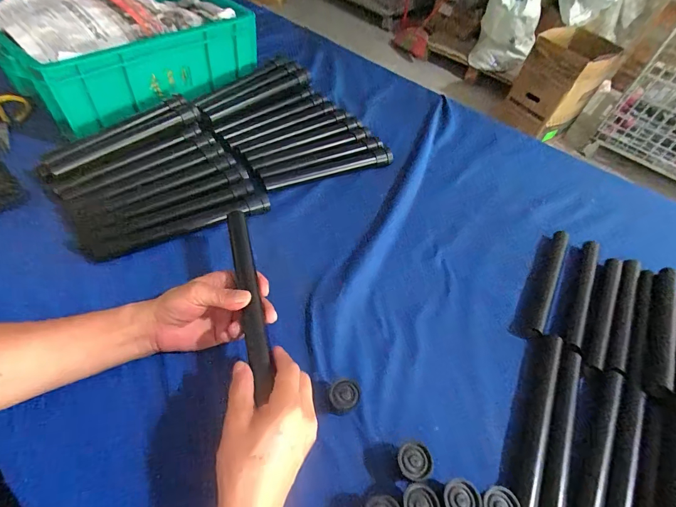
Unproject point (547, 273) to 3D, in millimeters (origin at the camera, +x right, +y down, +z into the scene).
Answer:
(320, 31, 542)

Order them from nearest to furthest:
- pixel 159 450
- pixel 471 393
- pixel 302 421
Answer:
pixel 302 421, pixel 159 450, pixel 471 393

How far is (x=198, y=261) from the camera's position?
0.549 metres

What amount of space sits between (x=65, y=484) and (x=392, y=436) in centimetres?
33.1

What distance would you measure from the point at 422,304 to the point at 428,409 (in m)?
0.136

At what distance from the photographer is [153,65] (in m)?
0.590

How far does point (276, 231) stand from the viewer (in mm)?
538

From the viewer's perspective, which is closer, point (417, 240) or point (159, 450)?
point (159, 450)

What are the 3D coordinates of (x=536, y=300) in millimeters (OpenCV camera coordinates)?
(282, 66, 504)

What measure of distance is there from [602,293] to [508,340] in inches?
6.99

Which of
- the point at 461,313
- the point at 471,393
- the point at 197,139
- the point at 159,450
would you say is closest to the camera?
the point at 159,450

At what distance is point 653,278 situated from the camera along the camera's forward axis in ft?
1.754

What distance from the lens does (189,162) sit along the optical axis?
1.924 ft

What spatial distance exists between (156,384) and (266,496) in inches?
7.80

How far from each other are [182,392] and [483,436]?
13.40 inches

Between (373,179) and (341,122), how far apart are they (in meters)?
0.155

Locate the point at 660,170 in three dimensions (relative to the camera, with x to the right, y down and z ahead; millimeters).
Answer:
(1550, -397, 1707)

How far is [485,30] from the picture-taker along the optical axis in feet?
6.963

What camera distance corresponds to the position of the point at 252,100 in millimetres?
683

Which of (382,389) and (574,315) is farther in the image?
(574,315)

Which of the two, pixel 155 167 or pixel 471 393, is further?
pixel 155 167

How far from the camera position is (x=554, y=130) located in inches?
72.38

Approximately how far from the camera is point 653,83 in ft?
5.150
